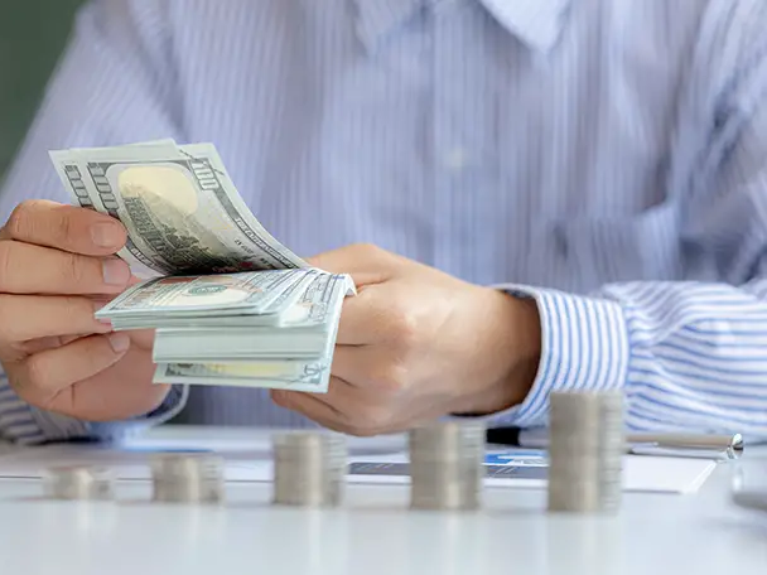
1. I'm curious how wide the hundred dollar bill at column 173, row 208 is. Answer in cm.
approx. 5.6 centimetres
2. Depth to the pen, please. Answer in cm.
approx. 83.0 centimetres
